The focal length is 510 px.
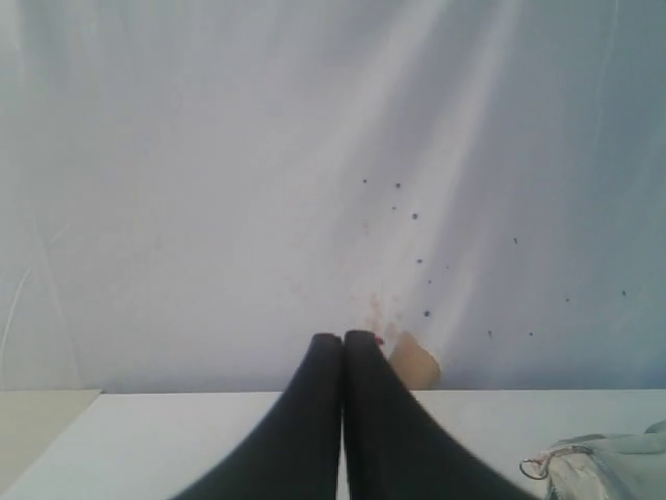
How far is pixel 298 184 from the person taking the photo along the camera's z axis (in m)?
0.889

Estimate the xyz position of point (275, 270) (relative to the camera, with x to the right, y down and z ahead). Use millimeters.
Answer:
(-106, 81, 950)

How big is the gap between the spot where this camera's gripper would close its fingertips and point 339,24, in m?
0.751

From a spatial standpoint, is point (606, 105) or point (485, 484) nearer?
point (485, 484)

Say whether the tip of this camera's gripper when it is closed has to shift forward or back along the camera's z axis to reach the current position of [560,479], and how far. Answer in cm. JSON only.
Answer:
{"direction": "forward", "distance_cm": 41.8}

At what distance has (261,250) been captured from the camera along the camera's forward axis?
36.89 inches

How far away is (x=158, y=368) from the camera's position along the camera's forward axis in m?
1.038

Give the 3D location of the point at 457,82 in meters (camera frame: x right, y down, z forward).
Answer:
(0.197, -0.226, 0.809)

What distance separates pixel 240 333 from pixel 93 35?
578mm

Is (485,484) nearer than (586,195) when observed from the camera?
Yes

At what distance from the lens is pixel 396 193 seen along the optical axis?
88.4 centimetres

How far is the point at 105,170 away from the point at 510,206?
69.9cm

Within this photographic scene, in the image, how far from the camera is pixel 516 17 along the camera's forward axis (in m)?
0.769

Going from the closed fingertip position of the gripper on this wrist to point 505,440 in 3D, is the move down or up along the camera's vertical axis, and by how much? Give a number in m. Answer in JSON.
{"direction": "down", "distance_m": 0.304}

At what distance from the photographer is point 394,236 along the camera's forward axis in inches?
35.95

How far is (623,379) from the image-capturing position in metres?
0.984

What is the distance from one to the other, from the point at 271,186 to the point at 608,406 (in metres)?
0.683

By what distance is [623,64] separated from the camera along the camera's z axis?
2.553 feet

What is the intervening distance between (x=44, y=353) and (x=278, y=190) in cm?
59.0

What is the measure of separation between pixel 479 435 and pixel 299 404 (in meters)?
0.843

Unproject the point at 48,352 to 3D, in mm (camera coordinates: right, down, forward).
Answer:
(-565, 251, 1029)

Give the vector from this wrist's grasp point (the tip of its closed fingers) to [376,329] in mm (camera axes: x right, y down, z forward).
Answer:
(82, 166, 862)

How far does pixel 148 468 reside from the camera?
81.3 centimetres

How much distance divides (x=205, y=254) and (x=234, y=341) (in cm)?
19.0

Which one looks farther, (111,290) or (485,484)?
(111,290)
